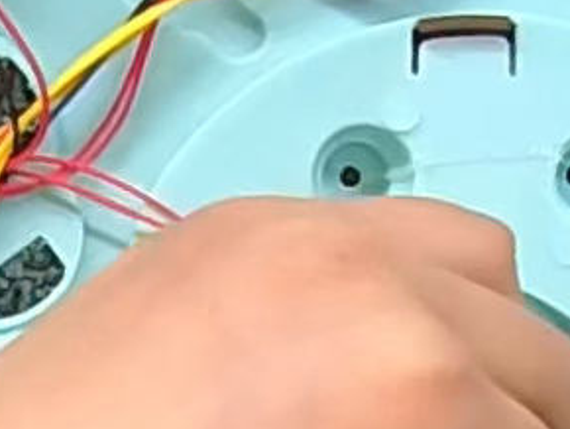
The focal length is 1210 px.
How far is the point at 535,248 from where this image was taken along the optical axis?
0.251m

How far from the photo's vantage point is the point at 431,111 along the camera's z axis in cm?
24.6

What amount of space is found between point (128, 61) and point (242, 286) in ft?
0.312

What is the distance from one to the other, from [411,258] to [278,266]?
0.83 inches

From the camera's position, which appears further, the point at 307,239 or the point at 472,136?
the point at 472,136

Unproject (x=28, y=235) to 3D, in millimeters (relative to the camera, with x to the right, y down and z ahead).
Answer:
(-51, 4, 241)

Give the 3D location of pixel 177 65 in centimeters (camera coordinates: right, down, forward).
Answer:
(-2.2, -3.0, 24.7)

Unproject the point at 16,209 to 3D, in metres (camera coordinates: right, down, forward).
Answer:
(-0.053, -0.001, 0.239)

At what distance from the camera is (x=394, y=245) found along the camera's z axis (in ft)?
0.556

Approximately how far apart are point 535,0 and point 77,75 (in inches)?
3.71

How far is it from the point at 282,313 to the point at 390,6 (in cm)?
10.9

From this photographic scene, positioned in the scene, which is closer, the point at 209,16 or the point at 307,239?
the point at 307,239

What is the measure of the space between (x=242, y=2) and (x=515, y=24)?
56 mm

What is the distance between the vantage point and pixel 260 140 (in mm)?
247

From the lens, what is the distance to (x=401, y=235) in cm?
17.4

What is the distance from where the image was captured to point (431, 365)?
0.149 m

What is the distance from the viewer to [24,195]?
23.9 cm

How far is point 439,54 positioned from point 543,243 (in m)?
0.045

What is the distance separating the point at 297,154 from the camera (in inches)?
9.72

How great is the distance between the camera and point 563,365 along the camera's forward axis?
0.182m
